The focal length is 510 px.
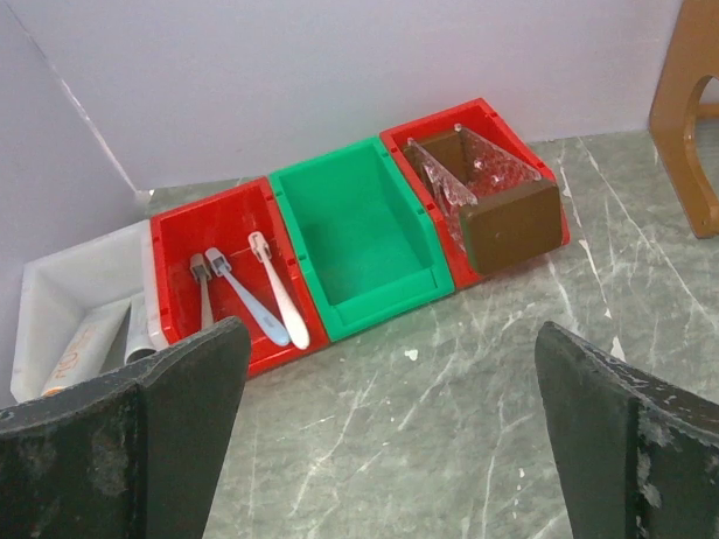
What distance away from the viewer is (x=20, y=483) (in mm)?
67

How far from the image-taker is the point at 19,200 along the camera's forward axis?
1.666ft

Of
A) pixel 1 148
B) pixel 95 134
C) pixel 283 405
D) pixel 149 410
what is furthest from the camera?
pixel 95 134

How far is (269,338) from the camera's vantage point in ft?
1.445

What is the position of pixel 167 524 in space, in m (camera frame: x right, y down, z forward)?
(-0.038, 0.051, 0.104)

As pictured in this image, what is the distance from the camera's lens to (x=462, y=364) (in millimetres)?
432

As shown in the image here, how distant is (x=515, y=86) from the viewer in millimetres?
540

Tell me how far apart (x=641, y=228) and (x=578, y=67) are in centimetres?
18.6

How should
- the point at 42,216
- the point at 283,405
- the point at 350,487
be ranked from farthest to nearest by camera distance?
the point at 42,216, the point at 283,405, the point at 350,487

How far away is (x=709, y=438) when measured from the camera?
0.204ft

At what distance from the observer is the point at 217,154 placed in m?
0.641

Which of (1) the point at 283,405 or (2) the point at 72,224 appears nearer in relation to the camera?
(1) the point at 283,405

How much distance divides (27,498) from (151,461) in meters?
0.030

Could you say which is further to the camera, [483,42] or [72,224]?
[72,224]

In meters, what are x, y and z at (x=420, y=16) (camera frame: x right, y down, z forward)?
(0.061, -0.249, 0.492)

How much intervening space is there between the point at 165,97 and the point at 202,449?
55.0cm

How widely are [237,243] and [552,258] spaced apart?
32.9 centimetres

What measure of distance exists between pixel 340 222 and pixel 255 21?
0.217 metres

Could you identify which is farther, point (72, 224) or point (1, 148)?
point (72, 224)

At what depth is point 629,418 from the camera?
0.081 meters

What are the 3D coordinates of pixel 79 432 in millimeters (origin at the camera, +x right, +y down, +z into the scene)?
(-41, 24, 78)

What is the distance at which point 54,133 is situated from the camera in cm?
56.3

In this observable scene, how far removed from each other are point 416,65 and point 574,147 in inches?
8.18
